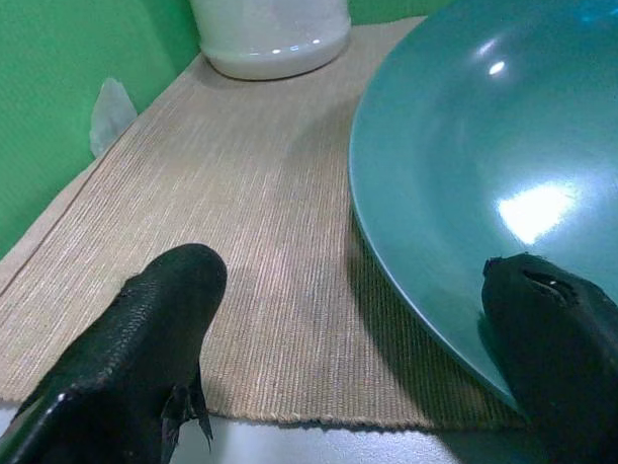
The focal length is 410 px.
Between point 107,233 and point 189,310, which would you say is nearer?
point 189,310

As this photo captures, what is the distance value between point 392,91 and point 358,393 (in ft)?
0.375

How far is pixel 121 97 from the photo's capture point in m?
0.225

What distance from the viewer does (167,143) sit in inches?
8.29

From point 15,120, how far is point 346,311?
151 mm

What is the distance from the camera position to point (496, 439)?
98mm

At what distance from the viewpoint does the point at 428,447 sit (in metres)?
0.099

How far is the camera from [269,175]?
183 mm

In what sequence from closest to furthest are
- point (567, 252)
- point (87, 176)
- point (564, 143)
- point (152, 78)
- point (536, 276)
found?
point (536, 276) → point (567, 252) → point (564, 143) → point (87, 176) → point (152, 78)

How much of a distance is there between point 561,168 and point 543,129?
0.069 ft

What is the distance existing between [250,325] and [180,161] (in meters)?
0.103

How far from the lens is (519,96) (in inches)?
6.41

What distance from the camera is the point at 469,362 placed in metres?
0.089

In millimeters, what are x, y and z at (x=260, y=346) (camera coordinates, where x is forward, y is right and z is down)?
(123, -14, 34)

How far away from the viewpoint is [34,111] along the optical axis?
0.574ft

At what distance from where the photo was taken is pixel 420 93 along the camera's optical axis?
0.166 meters

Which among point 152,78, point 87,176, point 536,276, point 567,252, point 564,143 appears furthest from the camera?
point 152,78

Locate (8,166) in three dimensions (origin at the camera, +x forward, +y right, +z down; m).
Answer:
(0.164, -0.117, -0.025)

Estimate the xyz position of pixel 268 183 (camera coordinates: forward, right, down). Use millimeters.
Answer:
(179, -17, -21)

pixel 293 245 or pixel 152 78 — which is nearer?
pixel 293 245

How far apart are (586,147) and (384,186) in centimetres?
7.3

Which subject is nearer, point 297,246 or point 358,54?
point 297,246

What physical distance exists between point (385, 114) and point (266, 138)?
2.79 inches
